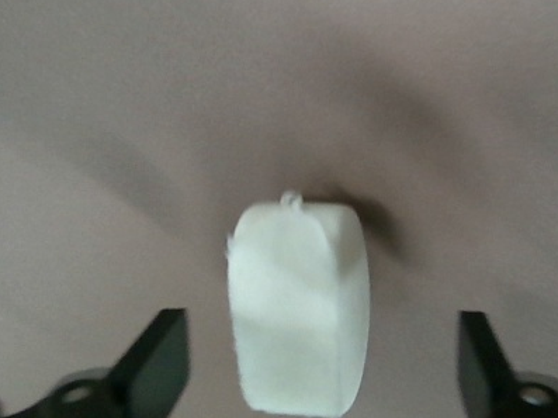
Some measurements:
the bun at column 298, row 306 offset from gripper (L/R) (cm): left by 0.5
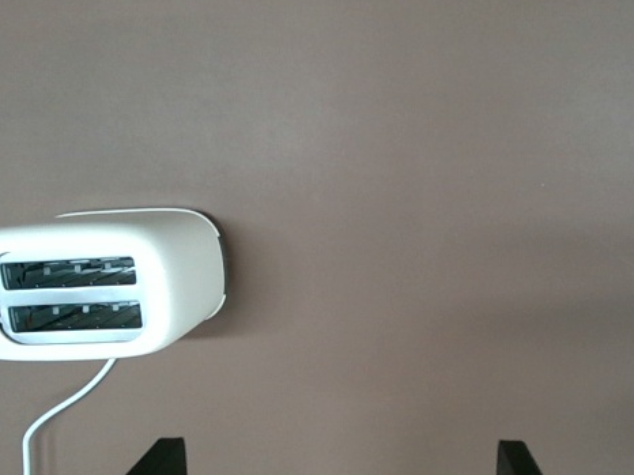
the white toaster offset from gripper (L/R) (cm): left by 27.6
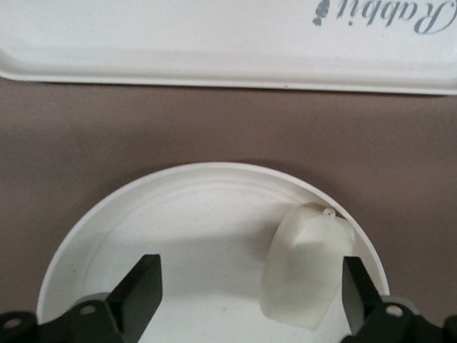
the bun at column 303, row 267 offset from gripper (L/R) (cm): right by 2.5
